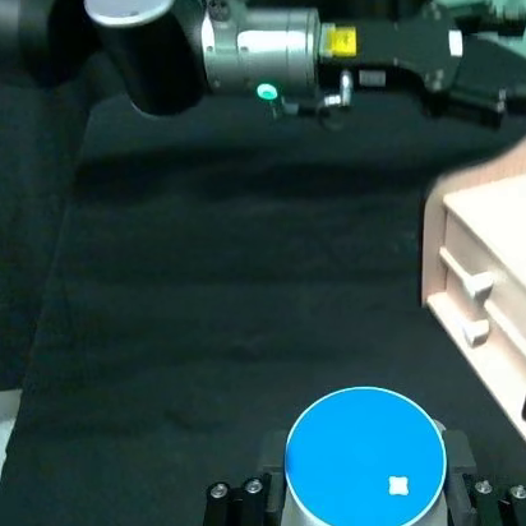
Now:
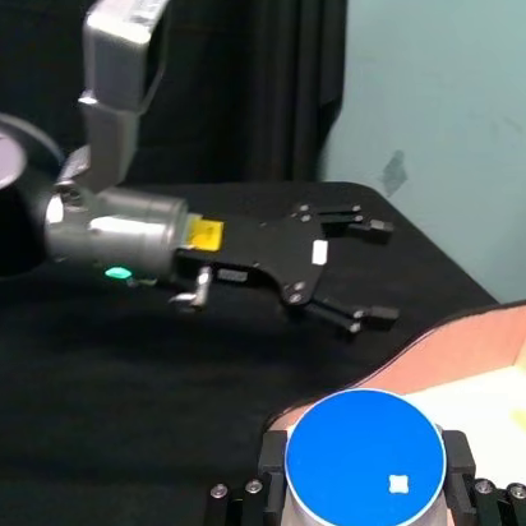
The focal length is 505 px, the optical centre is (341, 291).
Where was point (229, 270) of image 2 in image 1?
[368, 71]
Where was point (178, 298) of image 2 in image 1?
[324, 103]
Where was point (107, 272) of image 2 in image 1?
[259, 91]
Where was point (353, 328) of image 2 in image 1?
[498, 109]
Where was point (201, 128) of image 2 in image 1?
hidden
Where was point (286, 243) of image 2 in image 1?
[421, 38]
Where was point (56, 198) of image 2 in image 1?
[207, 19]
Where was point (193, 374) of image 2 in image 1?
[339, 205]
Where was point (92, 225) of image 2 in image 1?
[241, 41]
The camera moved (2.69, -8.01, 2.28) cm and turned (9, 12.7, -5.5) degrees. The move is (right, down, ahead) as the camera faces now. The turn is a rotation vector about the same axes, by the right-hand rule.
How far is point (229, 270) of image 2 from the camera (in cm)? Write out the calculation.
Match in image 1: (368, 71)
Lens distortion: small
Without the rotation = (368, 71) rotated by (-9, -12.7, 5.5) degrees = (273, 157)
Shift in y = 157 − 270 = -113 px
Pixels from centre = 157 − 291 = -134 px
Depth = (focal length × move down − pixels from centre × move ahead) ÷ shift = (505 × (-8.01) − (-134) × 2.28) ÷ (-113) = (-4045.05 − (-305.52)) ÷ (-113) = -3739.53 ÷ (-113) = 33.1 cm
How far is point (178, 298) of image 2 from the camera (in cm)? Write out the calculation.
Match in image 1: (324, 103)
Lens distortion: small
Without the rotation = (324, 103) rotated by (-9, -12.7, 5.5) degrees = (227, 179)
Shift in y = 179 − 298 = -119 px
Pixels from centre = 179 − 291 = -112 px
Depth = (focal length × move down − pixels from centre × move ahead) ÷ shift = (505 × (-8.01) − (-112) × 2.28) ÷ (-119) = (-4045.05 − (-255.36)) ÷ (-119) = -3789.69 ÷ (-119) = 31.8 cm
